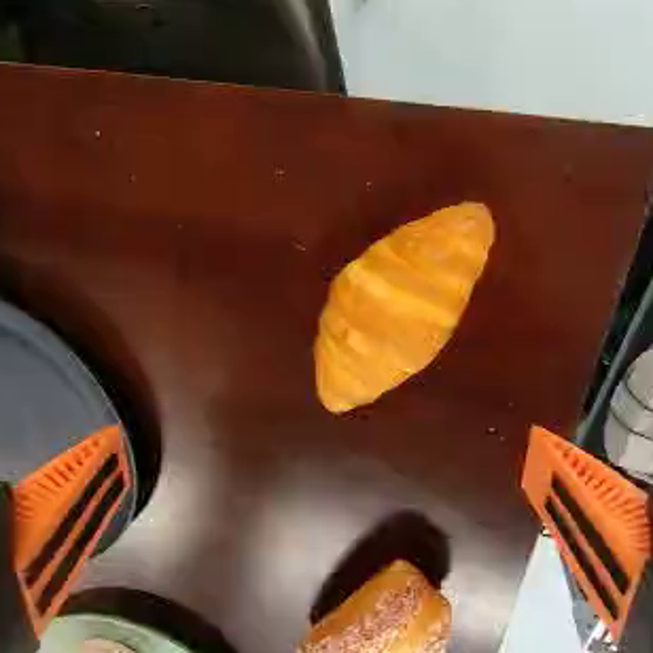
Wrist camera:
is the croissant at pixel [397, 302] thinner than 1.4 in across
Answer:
no
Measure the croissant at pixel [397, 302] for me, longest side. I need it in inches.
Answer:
4.8 in
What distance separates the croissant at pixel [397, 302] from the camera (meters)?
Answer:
0.253 m
